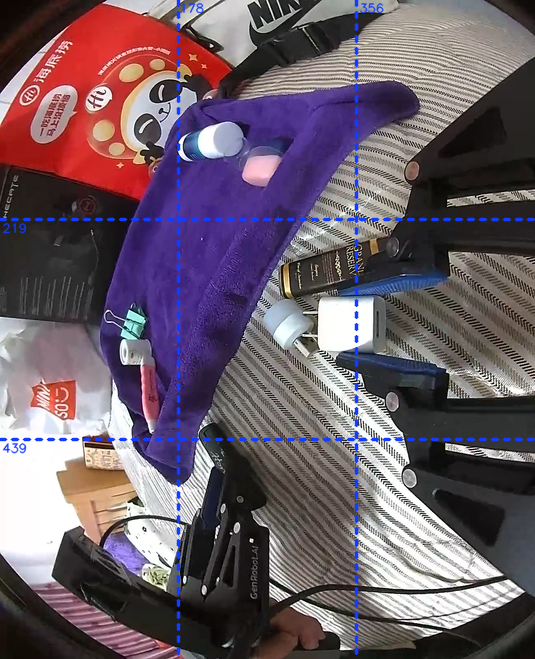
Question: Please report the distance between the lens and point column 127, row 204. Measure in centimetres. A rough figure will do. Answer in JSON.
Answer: {"estimate_cm": 27}

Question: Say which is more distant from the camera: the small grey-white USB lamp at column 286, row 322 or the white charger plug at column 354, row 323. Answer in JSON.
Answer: {"estimate": "small grey-white USB lamp"}

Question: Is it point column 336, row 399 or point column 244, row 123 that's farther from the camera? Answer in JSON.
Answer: {"estimate": "point column 244, row 123"}

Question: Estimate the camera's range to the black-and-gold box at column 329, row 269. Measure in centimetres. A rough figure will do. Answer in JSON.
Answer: {"estimate_cm": 13}

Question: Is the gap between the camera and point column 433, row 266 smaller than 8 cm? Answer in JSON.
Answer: {"estimate": true}

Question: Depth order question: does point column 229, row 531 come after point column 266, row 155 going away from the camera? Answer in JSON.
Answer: {"estimate": false}

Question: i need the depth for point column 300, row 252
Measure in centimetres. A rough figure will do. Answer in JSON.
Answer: {"estimate_cm": 16}

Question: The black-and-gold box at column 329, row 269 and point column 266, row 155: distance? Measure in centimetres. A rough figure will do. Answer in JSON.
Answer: {"estimate_cm": 10}

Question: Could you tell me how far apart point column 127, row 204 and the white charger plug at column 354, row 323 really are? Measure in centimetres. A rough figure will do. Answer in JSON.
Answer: {"estimate_cm": 33}

